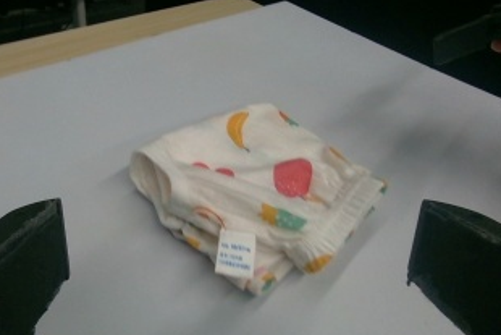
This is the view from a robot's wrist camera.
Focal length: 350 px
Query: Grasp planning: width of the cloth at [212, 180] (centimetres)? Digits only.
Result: 14
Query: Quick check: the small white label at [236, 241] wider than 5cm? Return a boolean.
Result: False
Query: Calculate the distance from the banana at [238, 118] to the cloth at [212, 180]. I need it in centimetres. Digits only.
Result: 10
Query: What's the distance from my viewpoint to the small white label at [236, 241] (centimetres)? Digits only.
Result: 20
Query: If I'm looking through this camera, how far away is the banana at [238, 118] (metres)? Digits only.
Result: 0.29
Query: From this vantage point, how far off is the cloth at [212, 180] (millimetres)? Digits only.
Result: 217
